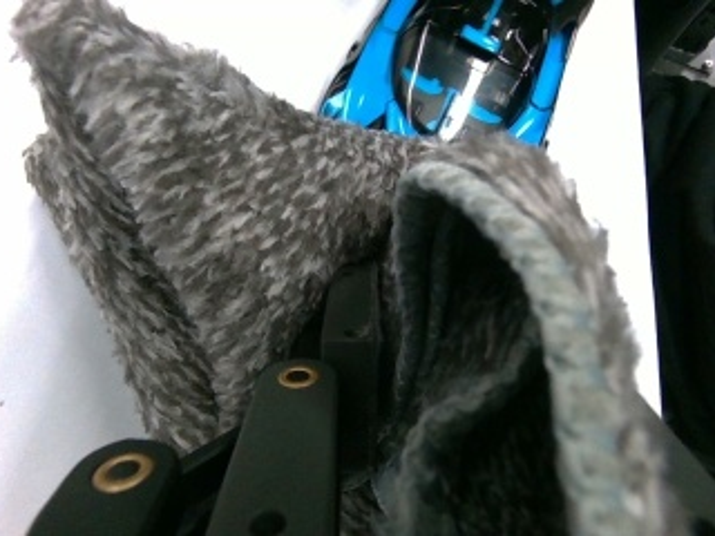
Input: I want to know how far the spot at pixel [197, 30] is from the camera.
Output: I'd estimate 16.2 cm.
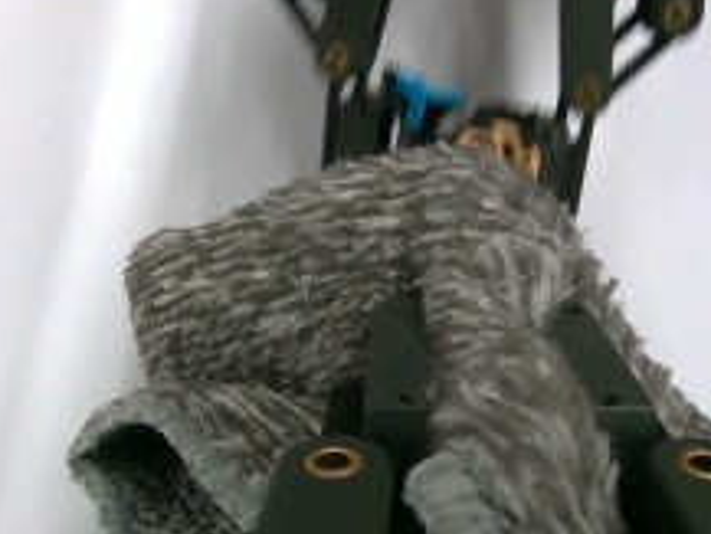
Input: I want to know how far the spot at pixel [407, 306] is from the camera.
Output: I'd estimate 9.0 cm.
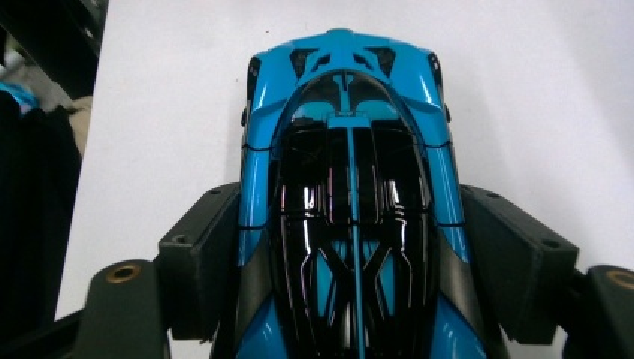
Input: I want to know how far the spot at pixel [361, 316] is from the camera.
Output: I'd estimate 6.8 cm.
